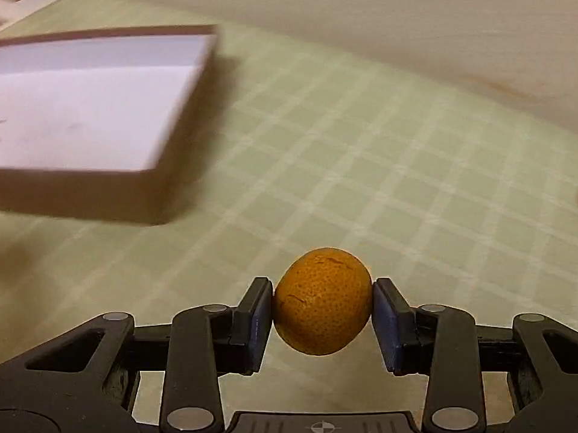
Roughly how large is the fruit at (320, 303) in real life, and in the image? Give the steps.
Actual size ≈ 3.2 cm
Opposite edges: (288, 344), (356, 259)
Size in the image = √((356 − 288)² + (344 − 259)²) = 109 px
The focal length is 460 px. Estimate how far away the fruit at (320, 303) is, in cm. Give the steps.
Depth = focal length × actual size ÷ size in the image = 460 × 3.2 ÷ 109 = 13.5 cm
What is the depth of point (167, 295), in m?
0.24
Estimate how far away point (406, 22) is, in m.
0.43
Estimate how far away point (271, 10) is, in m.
0.50
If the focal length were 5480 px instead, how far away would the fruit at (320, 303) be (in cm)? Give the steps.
Depth = focal length × actual size ÷ size in the image = 5480 × 3.2 ÷ 109 = 160.9 cm
